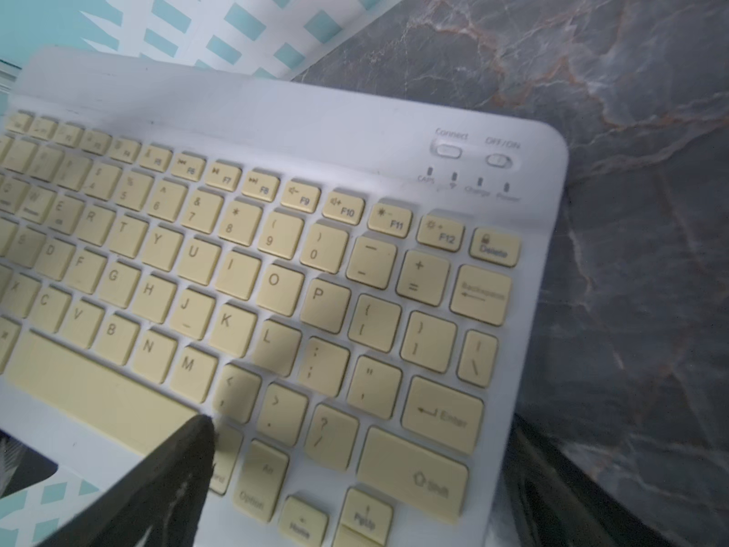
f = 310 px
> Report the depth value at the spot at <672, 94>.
8.5 centimetres
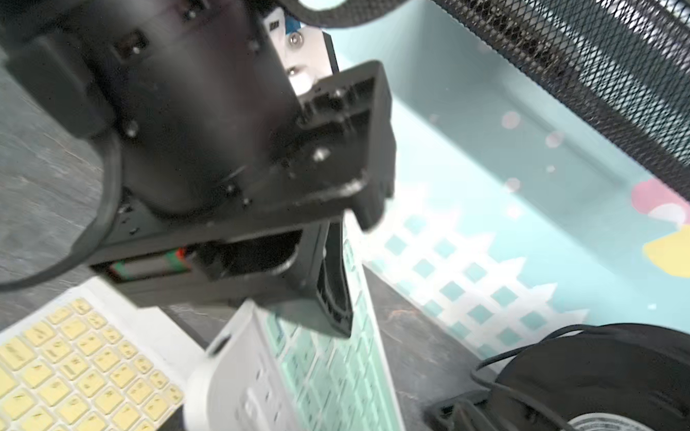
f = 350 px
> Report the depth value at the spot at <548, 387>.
34.8 centimetres
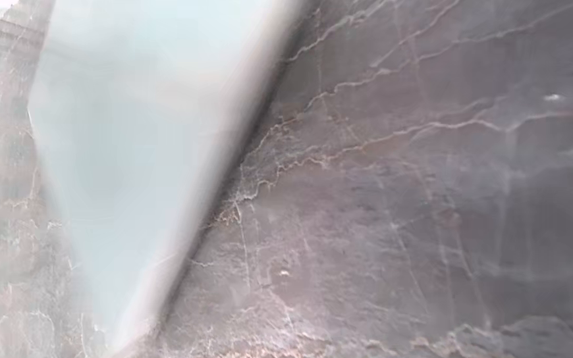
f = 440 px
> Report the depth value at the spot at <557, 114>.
9.8 centimetres
